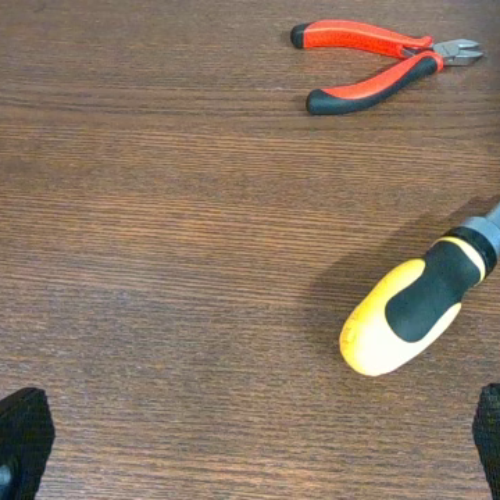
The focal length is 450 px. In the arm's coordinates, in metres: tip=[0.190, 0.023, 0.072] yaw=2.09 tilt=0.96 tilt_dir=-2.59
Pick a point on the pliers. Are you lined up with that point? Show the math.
Pliers: pixel (427, 56)
Going straight down, the gripper lands at: (271, 450)
Offset right in the image ≈ 0.086 m
Offset up in the image ≈ 0.203 m
Image right, in the arm's axes = (cos(yaw), sin(yaw)) = (cos(2.09), sin(2.09)) = (-0.496, 0.868)
Image up, in the arm's axes = (-sin(yaw), cos(yaw)) = (-0.868, -0.496)
Move = offset right × image right + offset up × image up = 0.086 × (-0.496, 0.868) + 0.203 × (-0.868, -0.496) = (-0.219, -0.026) m
New position = tip + move = (0.190, 0.023) + (-0.219, -0.026) = (-0.029, -0.003) m
Distance to move = √((-0.219)² + (-0.026)²) = 0.221 m
Lined up (within 0.02 m)? 0.221 ≥ 0.02, so no
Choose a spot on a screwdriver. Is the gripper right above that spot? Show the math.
Screwdriver: pixel (406, 313)
Going straight down, the gripper lands at: (271, 450)
Offset right in the image ≈ 0.049 m
Offset up in the image ≈ 0.043 m
Image right, in the arm's axes = (cos(yaw), sin(yaw)) = (cos(2.09), sin(2.09)) = (-0.496, 0.868)
Image up, in the arm's axes = (-sin(yaw), cos(yaw)) = (-0.868, -0.496)
Move = offset right × image right + offset up × image up = 0.049 × (-0.496, 0.868) + 0.043 × (-0.868, -0.496) = (-0.062, 0.021) m
New position = tip + move = (0.190, 0.023) + (-0.062, 0.021) = (0.128, 0.044) m
Distance to move = √((-0.062)² + 0.021²) = 0.065 m
Lined up (within 0.02 m)? 0.065 ≥ 0.02, so no
